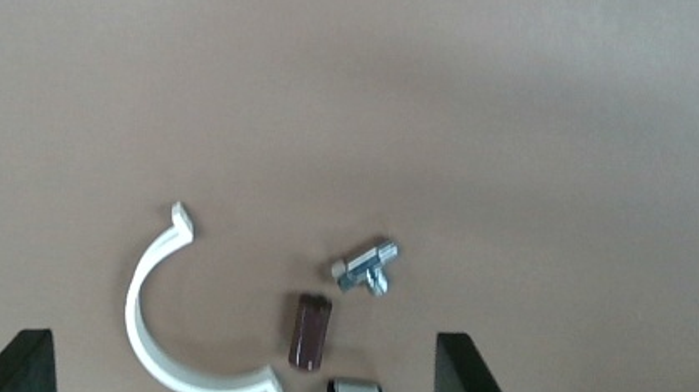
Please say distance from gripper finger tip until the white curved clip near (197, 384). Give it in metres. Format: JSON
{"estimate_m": 0.441}
